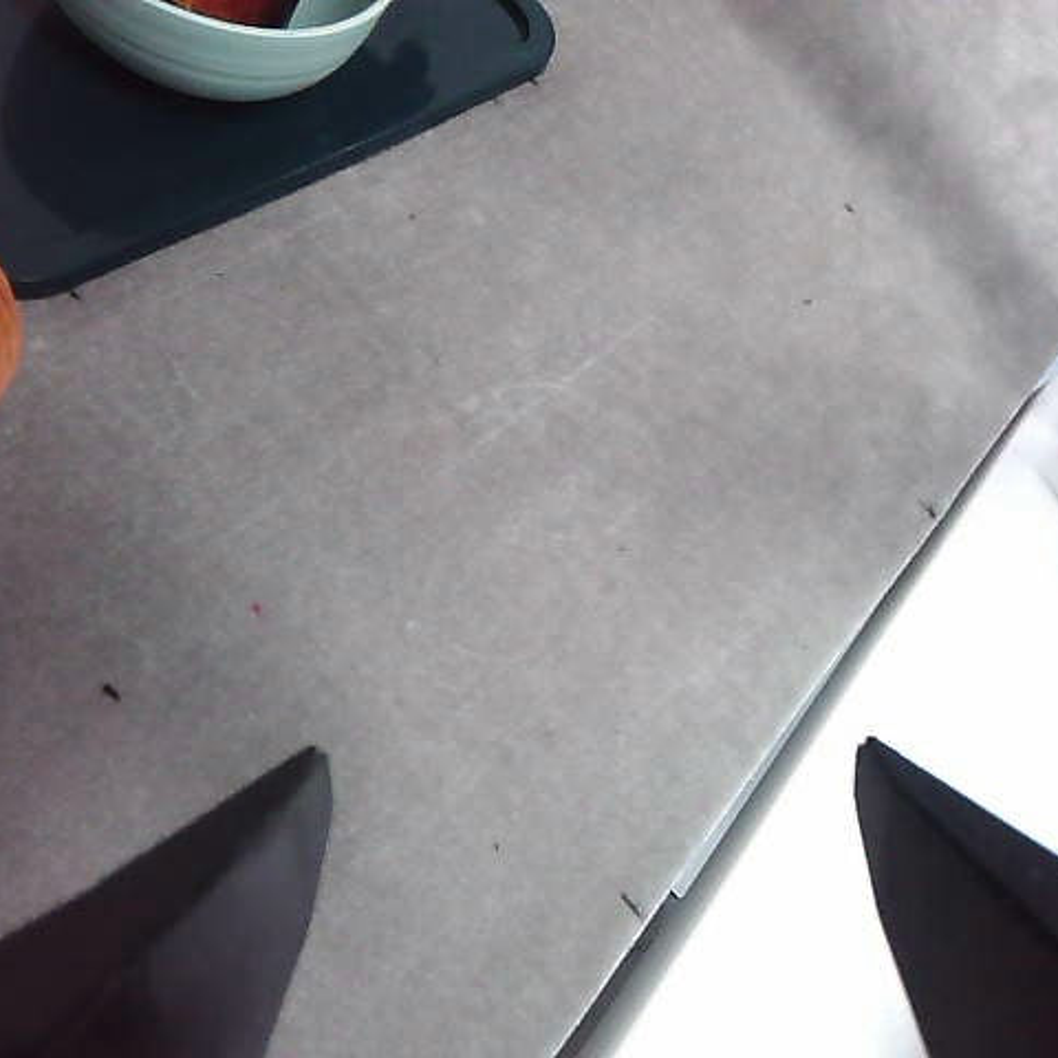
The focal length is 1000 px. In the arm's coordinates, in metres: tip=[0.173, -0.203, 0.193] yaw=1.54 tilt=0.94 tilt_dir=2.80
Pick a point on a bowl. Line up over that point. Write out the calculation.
Bowl: pixel (206, 56)
Spot straight below the gripper: (347, 949)
Gap right in the picture ≈ -0.080 m
Gap up in the picture ≈ 0.238 m
Picture right, in the arm's axes = (cos(yaw), sin(yaw)) = (cos(1.54), sin(1.54)) = (0.031, 1.000)
Picture up, in the arm's axes = (-sin(yaw), cos(yaw)) = (-1.000, 0.031)
Move = gap right * picture right + gap up * picture up = -0.080 * (0.031, 1.000) + 0.238 * (-1.000, 0.031) = (-0.240, -0.073) m
Goal = tip + move = (0.173, -0.203) + (-0.240, -0.073) = (-0.067, -0.276) m
Length of the move = sqrt((-0.240)^2 + (-0.073)^2) = 0.251 m
Lined up already (within 0.02 m)? 0.251 >= 0.02, so no
